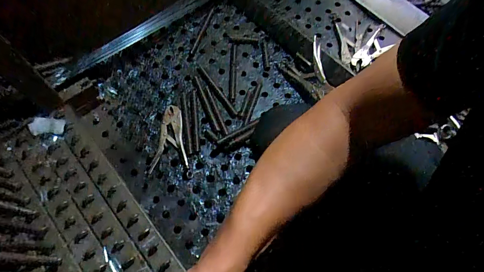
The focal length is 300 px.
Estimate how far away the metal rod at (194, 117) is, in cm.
92.8
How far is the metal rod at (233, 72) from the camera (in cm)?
102.3
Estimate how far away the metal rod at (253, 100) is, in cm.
97.2
